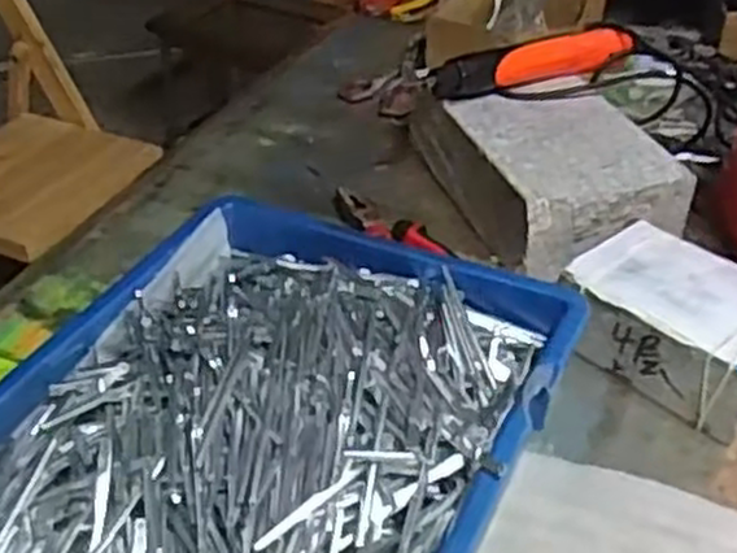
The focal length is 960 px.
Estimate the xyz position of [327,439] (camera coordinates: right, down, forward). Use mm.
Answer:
(-22, 88, 518)

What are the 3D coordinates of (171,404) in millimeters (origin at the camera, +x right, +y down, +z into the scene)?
(-110, 71, 533)

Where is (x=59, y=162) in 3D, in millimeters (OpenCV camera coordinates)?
(-416, -153, 1280)

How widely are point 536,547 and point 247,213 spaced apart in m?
0.311

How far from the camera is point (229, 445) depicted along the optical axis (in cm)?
51.6

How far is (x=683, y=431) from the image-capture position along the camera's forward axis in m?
0.628

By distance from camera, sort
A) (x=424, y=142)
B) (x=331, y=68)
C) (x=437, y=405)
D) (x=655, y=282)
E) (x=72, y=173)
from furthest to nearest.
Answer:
(x=72, y=173) > (x=331, y=68) > (x=424, y=142) > (x=655, y=282) > (x=437, y=405)

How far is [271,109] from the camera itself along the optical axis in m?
0.942

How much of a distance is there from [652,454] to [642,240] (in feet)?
0.502

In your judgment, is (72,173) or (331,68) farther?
(72,173)

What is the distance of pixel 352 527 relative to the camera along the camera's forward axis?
0.489 m

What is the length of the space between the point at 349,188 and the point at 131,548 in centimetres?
43.4

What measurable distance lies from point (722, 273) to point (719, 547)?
195mm

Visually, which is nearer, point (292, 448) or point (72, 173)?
point (292, 448)

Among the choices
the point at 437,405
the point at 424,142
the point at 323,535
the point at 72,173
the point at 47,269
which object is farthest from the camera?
the point at 72,173

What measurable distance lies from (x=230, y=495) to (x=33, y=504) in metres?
0.101

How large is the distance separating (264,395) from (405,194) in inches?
13.31

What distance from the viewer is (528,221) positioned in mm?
705

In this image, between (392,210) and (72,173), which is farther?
(72,173)

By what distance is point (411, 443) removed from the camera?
1.697 ft

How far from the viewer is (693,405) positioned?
622mm

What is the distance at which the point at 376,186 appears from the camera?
84.8 cm

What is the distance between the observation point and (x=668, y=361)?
62.4 cm
